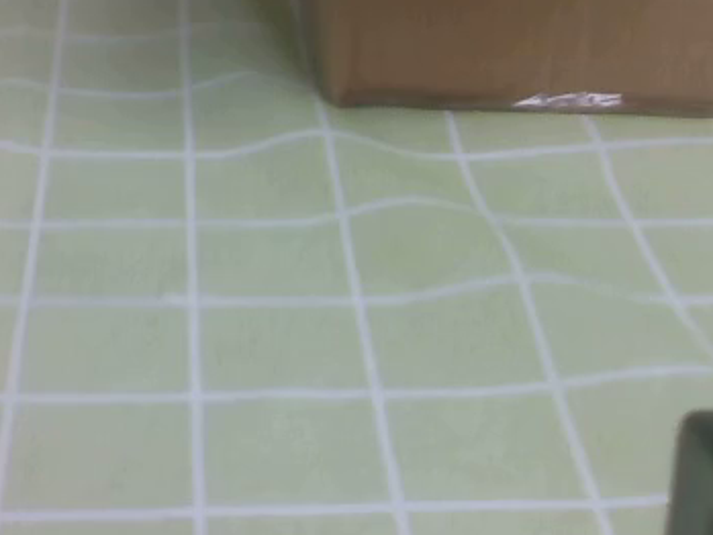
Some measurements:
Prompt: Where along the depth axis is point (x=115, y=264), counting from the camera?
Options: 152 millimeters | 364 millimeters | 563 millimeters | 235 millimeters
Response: 364 millimeters

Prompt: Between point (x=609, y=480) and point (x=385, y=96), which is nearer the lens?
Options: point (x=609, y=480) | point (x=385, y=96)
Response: point (x=609, y=480)

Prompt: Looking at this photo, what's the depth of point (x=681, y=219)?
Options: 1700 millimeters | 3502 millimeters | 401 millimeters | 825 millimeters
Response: 401 millimeters

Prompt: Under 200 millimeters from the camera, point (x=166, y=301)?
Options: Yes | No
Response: No

